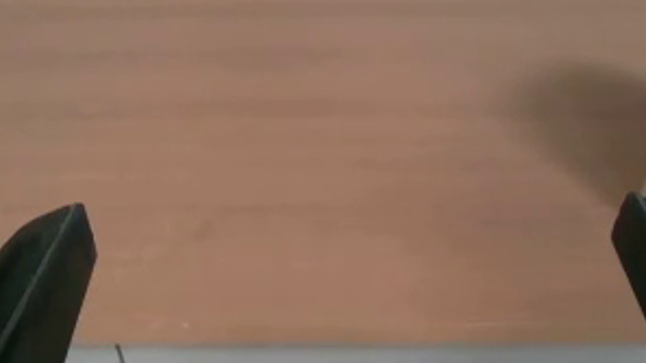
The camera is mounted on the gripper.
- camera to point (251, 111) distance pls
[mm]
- 592 millimeters
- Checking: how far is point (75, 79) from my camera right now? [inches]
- 25.3 inches
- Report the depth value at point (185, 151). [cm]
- 54.5 centimeters
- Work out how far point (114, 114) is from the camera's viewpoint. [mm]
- 592 millimeters
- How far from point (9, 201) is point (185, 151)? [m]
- 0.132 meters
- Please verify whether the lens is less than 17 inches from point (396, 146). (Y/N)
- N
